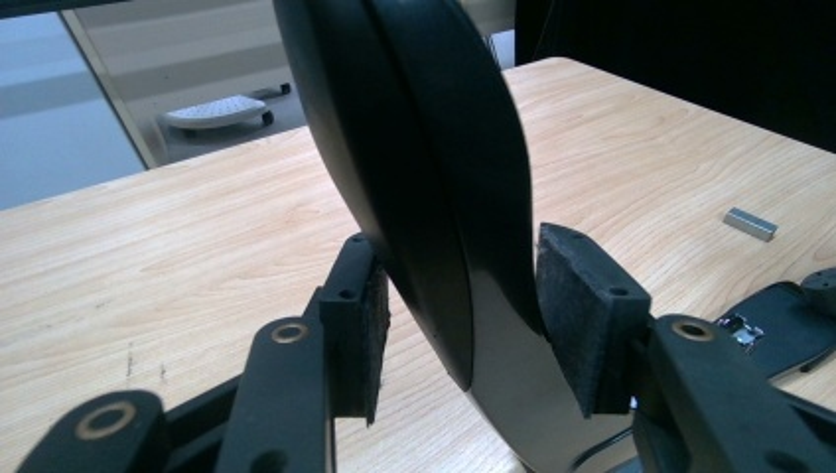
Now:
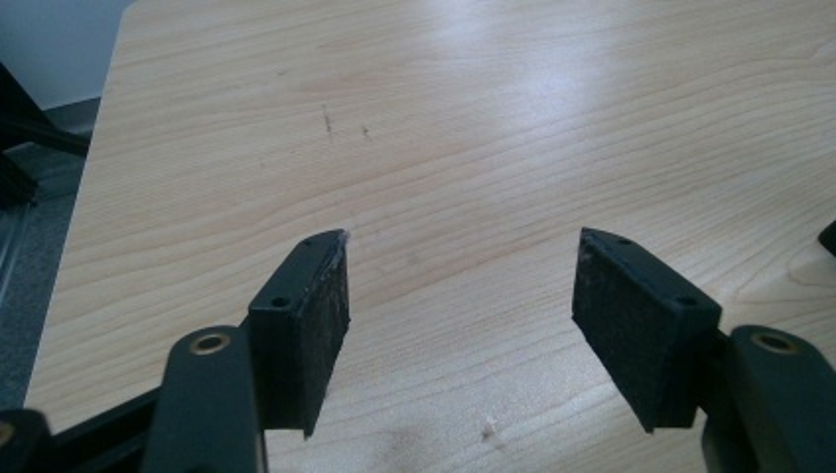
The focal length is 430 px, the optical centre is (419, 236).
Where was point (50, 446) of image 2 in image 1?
on the gripper
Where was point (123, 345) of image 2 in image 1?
out of view
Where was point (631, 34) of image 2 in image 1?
hidden
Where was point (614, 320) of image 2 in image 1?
on the gripper
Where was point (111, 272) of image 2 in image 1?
out of view
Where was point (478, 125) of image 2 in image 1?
hidden
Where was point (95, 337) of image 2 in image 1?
out of view
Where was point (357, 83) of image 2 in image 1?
[169, 313]
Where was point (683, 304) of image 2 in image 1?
on the gripper
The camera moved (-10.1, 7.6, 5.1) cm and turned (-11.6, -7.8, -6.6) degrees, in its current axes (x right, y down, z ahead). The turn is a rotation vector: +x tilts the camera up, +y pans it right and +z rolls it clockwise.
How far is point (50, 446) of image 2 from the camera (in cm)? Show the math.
Match in image 1: it moves with the camera, so can't triangulate
Depth ≈ 5.7 cm
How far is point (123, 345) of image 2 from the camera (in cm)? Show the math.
Match in image 1: out of view, so can't triangulate
Depth ≈ 18.1 cm
